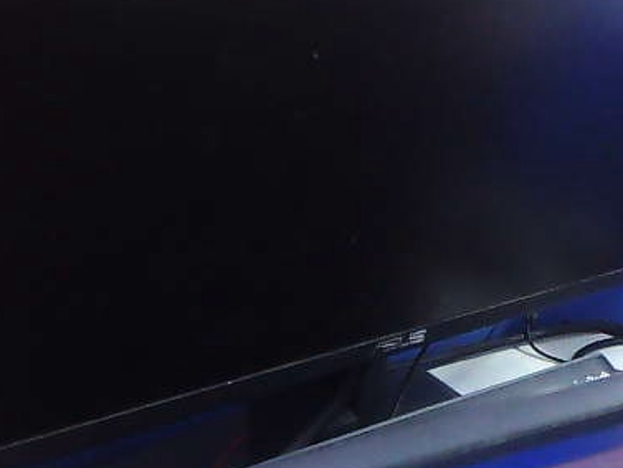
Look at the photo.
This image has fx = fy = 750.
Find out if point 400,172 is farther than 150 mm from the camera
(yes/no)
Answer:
Yes.
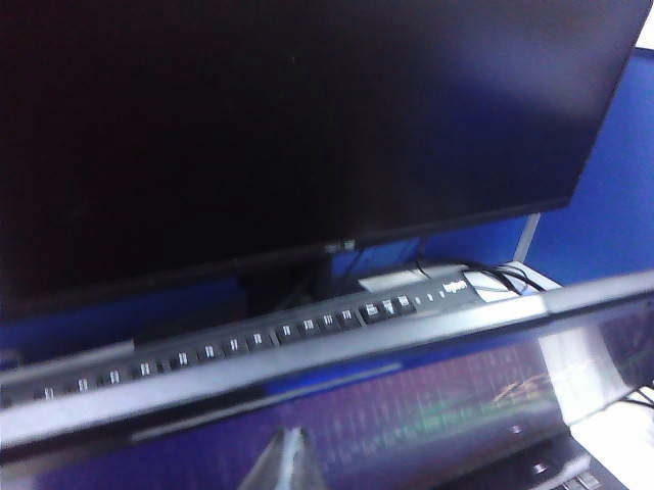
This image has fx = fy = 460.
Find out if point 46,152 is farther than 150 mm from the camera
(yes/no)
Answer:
Yes.
